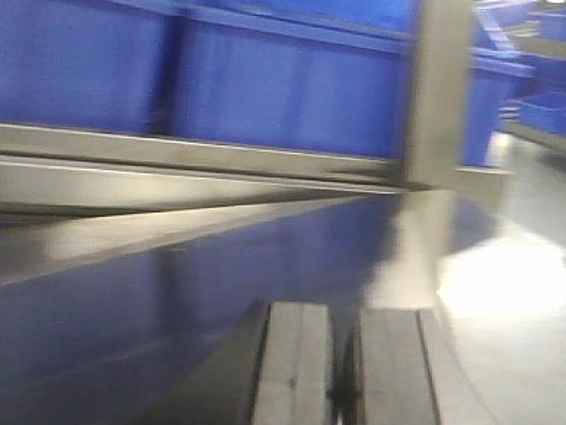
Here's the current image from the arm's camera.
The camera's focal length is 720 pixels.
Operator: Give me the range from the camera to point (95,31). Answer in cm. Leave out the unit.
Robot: 75.2
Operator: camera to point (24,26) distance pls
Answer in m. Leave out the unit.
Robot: 0.725
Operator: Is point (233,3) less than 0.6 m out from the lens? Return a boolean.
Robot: False
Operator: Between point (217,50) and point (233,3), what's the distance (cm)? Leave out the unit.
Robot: 5.5
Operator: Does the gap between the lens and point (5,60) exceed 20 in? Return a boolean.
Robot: True
